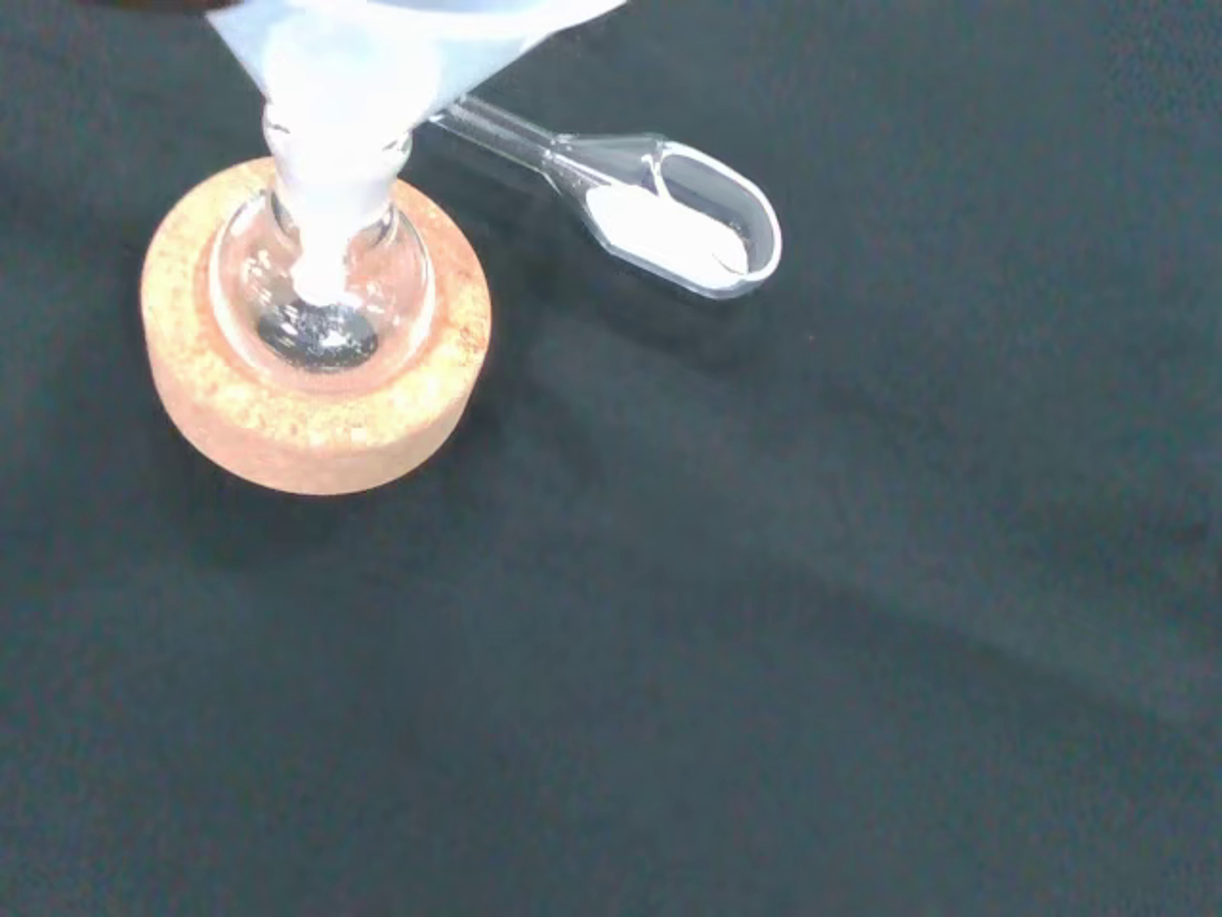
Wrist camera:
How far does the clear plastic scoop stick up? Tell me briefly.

The clear plastic scoop stands 25 mm high.

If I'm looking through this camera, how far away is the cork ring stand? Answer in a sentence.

The z-distance from the camera to the cork ring stand is 258 mm.

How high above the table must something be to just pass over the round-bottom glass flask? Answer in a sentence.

Measured up from the table, the highest point of the round-bottom glass flask is at 100 mm.

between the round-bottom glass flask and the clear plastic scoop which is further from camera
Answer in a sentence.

When the round-bottom glass flask and the clear plastic scoop are compared by camera distance, the farther is the clear plastic scoop.

